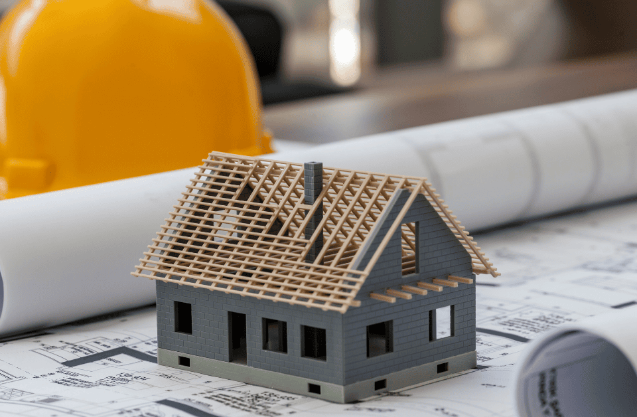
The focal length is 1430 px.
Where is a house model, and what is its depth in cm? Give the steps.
Position in the image: (313, 280)
Opposite edges: (141, 261), (475, 296)
Apparent span = sqrt((475 - 141)^2 + (296 - 261)^2) = 336 px
Real span: about 15.0 cm
Distance = focal length * real span / apparent span = 1430 * 15.0 / 336 = 63.8 cm
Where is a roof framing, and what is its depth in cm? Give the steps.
Position in the image: (270, 232)
Opposite edges: (153, 240), (458, 224)
Apparent span = sqrt((458 - 153)^2 + (240 - 224)^2) = 305 px
Real span: about 13.9 cm
Distance = focal length * real span / apparent span = 1430 * 13.9 / 305 = 65.2 cm
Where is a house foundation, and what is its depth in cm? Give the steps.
Position in the image: (319, 385)
Opposite edges: (160, 364), (473, 366)
Apparent span = sqrt((473 - 160)^2 + (366 - 364)^2) = 313 px
Real span: about 13.9 cm
Distance = focal length * real span / apparent span = 1430 * 13.9 / 313 = 63.5 cm
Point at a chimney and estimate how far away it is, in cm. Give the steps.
Position in the image: (310, 200)
Opposite edges: (312, 261), (314, 162)
Apparent span = sqrt((314 - 312)^2 + (261 - 162)^2) = 99 px
Real span: about 4.5 cm
Distance = focal length * real span / apparent span = 1430 * 4.5 / 99 = 65.0 cm
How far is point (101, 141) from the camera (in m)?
0.863
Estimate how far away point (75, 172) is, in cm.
86.6
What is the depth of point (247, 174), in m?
0.669
